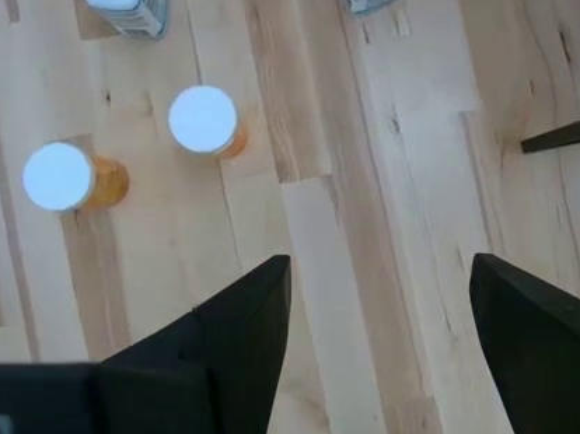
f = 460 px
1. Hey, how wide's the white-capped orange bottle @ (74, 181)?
Approx. 4.1 centimeters.
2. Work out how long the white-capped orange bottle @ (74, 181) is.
Approx. 7.2 centimeters.
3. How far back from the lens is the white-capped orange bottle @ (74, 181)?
Approx. 29.7 centimeters.
